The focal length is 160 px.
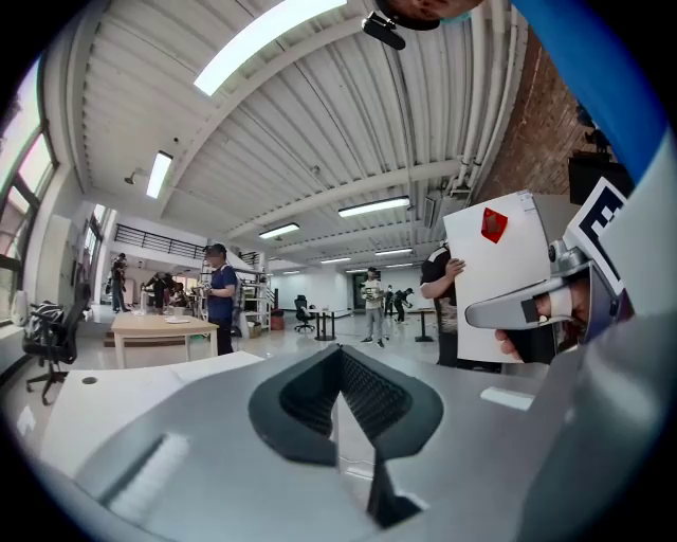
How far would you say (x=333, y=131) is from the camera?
1522 mm

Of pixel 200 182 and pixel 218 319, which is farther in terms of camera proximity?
pixel 200 182

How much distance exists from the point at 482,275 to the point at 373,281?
2890 mm

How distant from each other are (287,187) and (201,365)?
2.760 metres

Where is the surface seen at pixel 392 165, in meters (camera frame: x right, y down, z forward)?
(0.834, -1.538, 2.033)

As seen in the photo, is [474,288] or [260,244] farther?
[260,244]

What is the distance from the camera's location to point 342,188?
98.22 inches

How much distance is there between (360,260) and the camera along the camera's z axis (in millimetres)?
5792

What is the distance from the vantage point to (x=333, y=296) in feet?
18.908

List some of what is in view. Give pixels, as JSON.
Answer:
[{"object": "white tabletop", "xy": [74, 408]}]

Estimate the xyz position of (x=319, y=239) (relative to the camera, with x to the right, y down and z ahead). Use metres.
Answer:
(-0.524, -0.957, 5.005)

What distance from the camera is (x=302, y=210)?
2.944 m

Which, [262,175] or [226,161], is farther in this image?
[262,175]

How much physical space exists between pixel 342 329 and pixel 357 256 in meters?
2.605

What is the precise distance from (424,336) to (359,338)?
1636 mm

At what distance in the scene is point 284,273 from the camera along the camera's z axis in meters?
6.265

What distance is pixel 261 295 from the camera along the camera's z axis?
4878 millimetres

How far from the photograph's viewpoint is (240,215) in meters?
3.299
